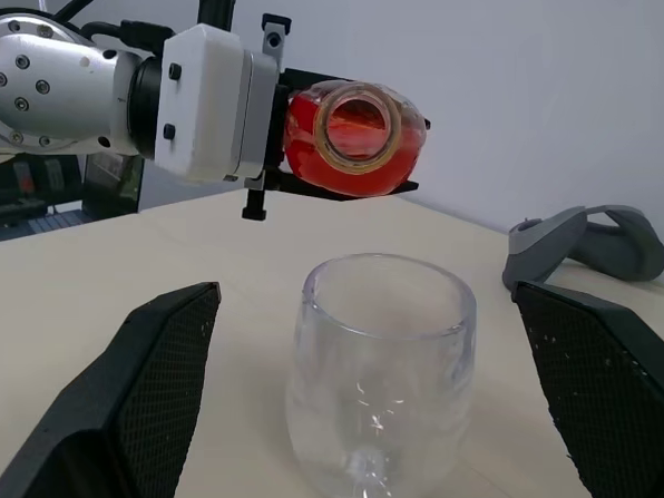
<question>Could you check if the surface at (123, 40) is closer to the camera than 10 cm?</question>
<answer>Nope.</answer>
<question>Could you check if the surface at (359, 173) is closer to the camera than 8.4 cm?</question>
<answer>Nope.</answer>
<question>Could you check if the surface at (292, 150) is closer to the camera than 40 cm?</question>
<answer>Yep.</answer>
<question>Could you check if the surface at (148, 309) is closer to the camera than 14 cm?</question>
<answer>Yep.</answer>
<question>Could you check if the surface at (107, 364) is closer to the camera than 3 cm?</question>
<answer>Nope.</answer>
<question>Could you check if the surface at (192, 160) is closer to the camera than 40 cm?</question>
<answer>Yep.</answer>
